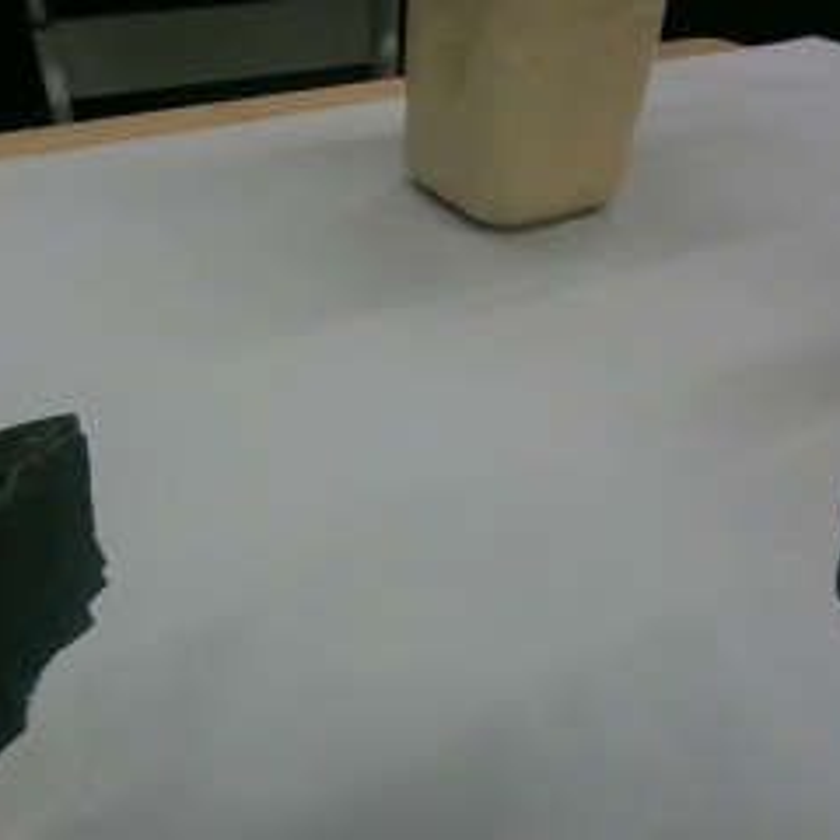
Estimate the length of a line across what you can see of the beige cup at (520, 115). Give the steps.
True size ~ 9.7 cm
Opposite edges: (407, 115), (638, 115)
Size in pixels = 638 - 407 = 231 px
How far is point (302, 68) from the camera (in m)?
1.75
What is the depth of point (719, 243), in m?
0.33
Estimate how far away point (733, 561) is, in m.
0.19
